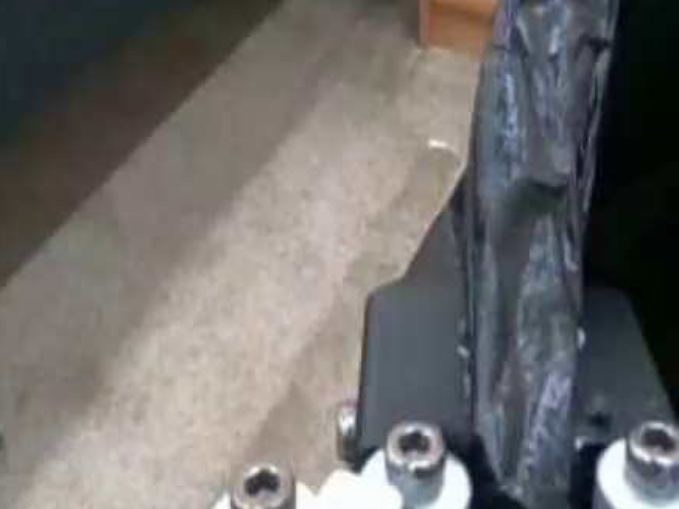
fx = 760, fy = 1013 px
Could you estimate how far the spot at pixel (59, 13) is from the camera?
roughly 60.7 centimeters
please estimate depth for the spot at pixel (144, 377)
roughly 69.6 centimeters
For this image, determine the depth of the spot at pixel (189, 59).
roughly 106.2 centimeters
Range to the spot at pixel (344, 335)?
roughly 72.4 centimeters
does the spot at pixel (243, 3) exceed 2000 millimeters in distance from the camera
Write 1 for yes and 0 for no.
0
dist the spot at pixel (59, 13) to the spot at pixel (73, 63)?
roughly 3.5 centimeters
